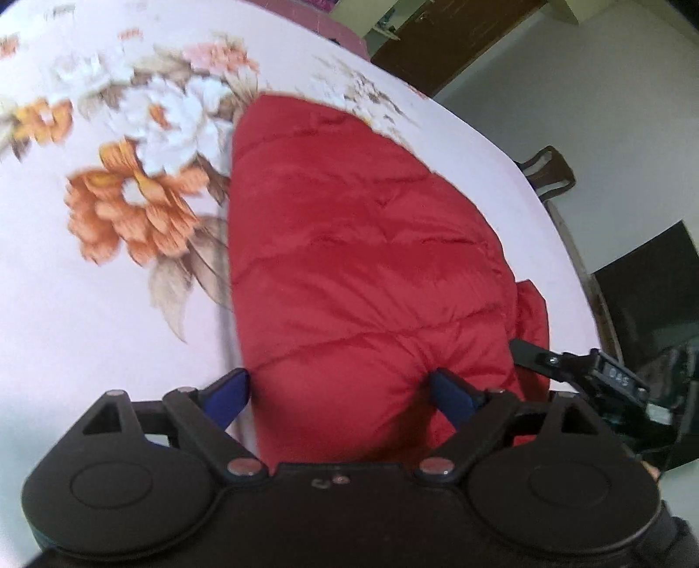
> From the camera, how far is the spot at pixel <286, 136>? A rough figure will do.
19 cm
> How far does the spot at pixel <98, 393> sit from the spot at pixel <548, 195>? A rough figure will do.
239 cm
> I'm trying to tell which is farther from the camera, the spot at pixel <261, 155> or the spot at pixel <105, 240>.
The spot at pixel <261, 155>
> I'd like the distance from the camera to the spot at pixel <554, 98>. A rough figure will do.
180 cm
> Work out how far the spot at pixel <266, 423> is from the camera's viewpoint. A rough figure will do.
13 cm
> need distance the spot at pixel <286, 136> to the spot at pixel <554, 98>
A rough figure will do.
273 cm
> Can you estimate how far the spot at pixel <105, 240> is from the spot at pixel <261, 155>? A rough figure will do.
10 cm
